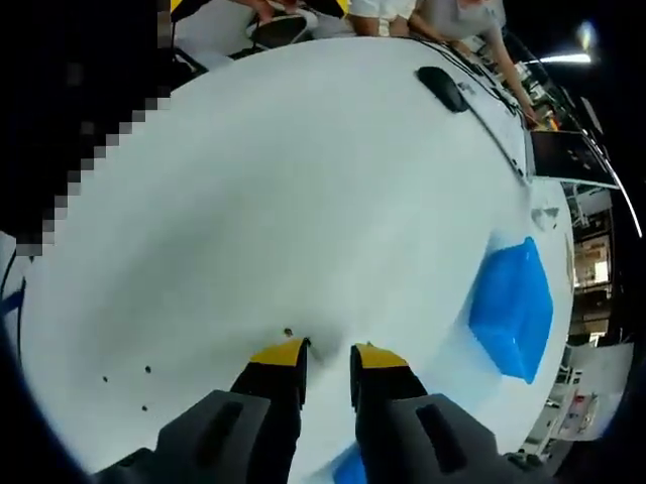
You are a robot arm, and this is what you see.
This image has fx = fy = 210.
Operator: In the actual world, point (307, 298) is how far from point (377, 220)? Reply in plain English.
Robot: Measured in 3D, the distance from point (307, 298) to point (377, 220) is 77 mm.
Operator: Which is farther out, point (294, 331) or point (380, 235)? Reply in plain English.
Robot: Between point (294, 331) and point (380, 235), the object deeper in the scene is point (380, 235).
Operator: Calculate the distance from point (381, 218) to point (325, 253). Reply in plain English.
Robot: Point (325, 253) lies at a distance from point (381, 218) of about 52 mm.
Operator: Distance from camera: which is greater, point (381, 218) or point (307, 298)? Reply in plain English.
Robot: Of point (381, 218) and point (307, 298), the more distant from the viewpoint is point (381, 218).
Operator: Give the depth of point (325, 253) relative to the camera. Reply in plain English.
Robot: The depth of point (325, 253) is 141 mm.
Operator: I'd like the distance from the camera to point (326, 412). Reply in plain English.
Robot: The scene depth at point (326, 412) is 117 mm.
